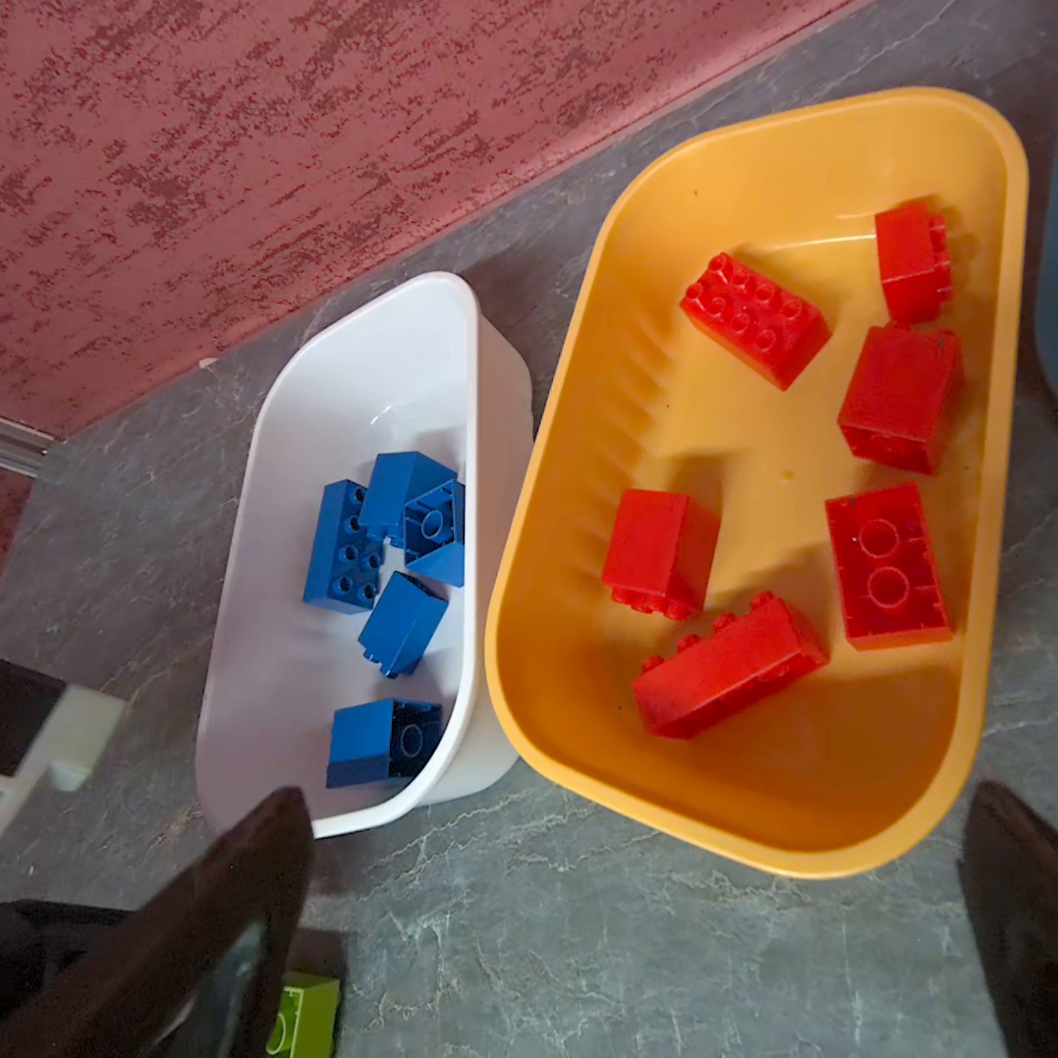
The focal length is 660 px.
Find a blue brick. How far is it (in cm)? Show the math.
Position in the image: (346, 556)
Edge pixels: (337, 610), (361, 487)
Apparent span = sqrt((361 - 337)^2 + (610 - 487)^2) = 125 px
True span: about 6.5 cm
Depth = focal length * true span / apparent span = 660 * 6.5 / 125 = 34.3 cm
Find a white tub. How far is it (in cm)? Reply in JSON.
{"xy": [412, 376], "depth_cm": 40.7}
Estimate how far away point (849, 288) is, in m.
0.293
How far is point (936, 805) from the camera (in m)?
0.158
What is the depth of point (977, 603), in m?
0.169
